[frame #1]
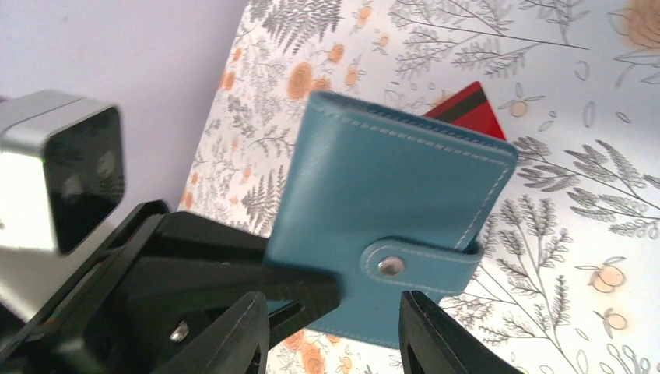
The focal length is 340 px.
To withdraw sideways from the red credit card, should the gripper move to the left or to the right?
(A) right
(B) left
B
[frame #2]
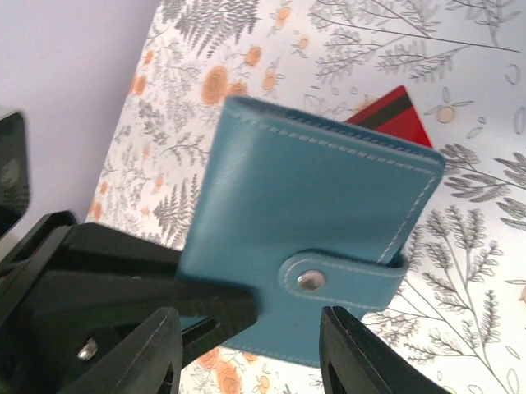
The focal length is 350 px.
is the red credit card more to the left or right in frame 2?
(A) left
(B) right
B
